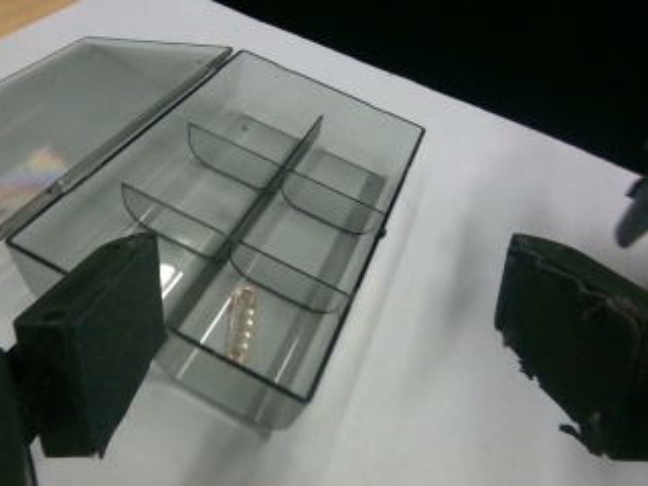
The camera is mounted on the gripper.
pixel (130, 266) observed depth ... 7.8cm.
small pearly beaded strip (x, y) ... (241, 322)
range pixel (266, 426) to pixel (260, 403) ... 2.1cm.
